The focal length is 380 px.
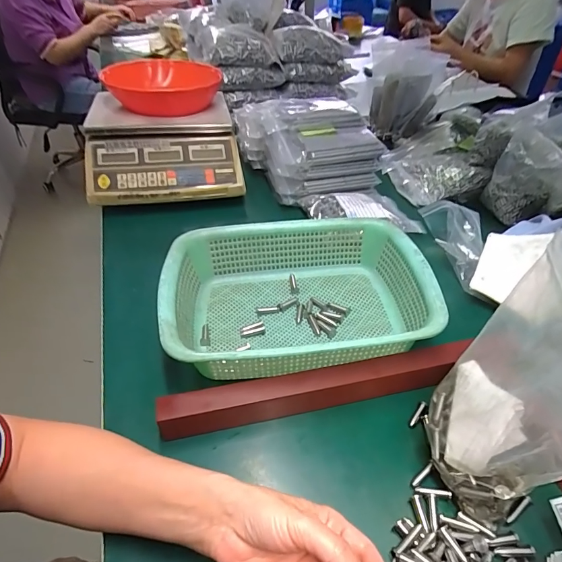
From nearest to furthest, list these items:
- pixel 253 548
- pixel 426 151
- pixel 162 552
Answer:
pixel 253 548 → pixel 162 552 → pixel 426 151

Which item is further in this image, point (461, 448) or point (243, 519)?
point (461, 448)

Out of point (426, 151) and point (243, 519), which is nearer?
point (243, 519)

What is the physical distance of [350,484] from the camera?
317 millimetres

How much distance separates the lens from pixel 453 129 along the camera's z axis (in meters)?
0.838

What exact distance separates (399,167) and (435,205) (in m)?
0.195

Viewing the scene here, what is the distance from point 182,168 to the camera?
677 mm

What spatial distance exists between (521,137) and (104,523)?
79.6 centimetres

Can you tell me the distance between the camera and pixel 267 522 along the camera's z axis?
8.86 inches

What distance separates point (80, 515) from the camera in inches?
10.83

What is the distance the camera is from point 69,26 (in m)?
1.664

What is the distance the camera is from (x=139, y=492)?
266 mm

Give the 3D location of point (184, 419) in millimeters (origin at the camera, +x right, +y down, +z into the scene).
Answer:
(-87, 128, 335)

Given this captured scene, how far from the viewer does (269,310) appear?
49.1cm

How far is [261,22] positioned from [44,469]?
109.3cm

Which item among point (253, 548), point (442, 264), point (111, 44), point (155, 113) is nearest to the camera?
point (253, 548)

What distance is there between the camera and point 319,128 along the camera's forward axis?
2.338ft

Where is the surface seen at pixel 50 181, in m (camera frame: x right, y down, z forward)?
(-1.227, -0.510, 2.180)

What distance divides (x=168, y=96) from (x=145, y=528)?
0.657m

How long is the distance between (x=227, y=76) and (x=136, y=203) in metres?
0.431

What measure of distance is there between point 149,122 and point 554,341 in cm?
68.4

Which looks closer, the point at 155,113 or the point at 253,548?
the point at 253,548

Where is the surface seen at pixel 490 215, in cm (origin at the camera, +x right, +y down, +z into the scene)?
(38.5, -11.5, 68.8)
